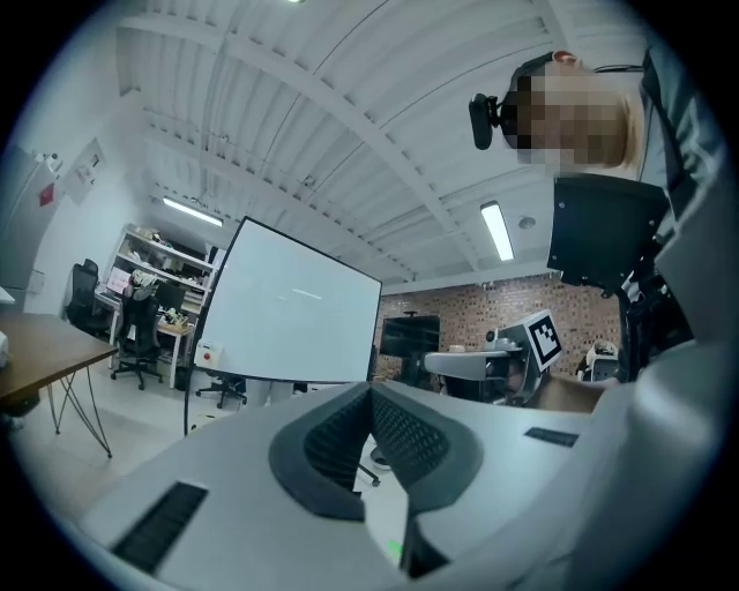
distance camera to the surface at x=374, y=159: 2.049 metres
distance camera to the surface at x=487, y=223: 2.089 metres
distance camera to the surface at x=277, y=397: 1.560 metres
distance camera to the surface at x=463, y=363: 0.202 metres
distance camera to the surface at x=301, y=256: 1.420 metres
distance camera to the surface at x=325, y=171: 2.300 metres
